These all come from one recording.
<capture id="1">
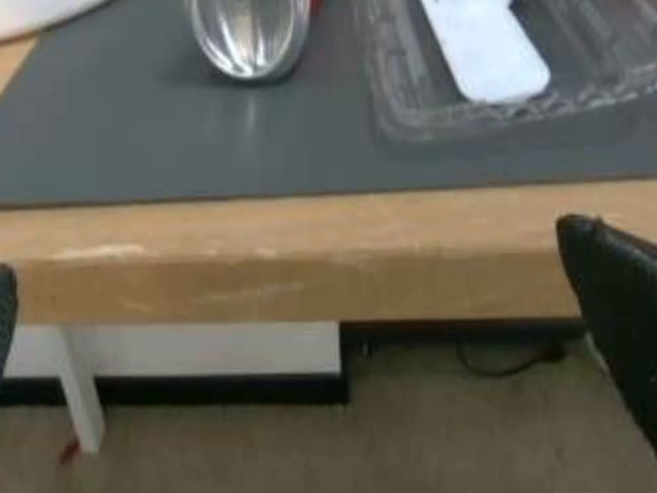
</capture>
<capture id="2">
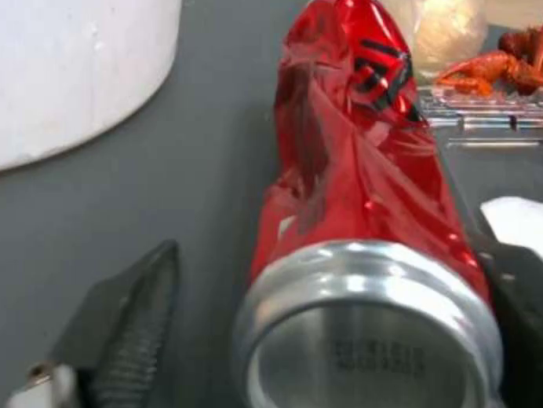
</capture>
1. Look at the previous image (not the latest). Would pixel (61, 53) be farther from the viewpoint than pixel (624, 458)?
no
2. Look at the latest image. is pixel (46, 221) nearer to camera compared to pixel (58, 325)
no
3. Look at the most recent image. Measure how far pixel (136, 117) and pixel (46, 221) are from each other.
About 82 mm.
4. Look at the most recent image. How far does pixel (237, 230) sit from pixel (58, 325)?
I'd say 81 mm.
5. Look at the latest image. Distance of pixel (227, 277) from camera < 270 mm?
yes
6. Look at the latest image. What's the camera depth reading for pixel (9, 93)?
Depth: 153 mm.
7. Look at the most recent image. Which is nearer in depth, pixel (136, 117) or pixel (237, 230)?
It looks like pixel (237, 230) is nearer.
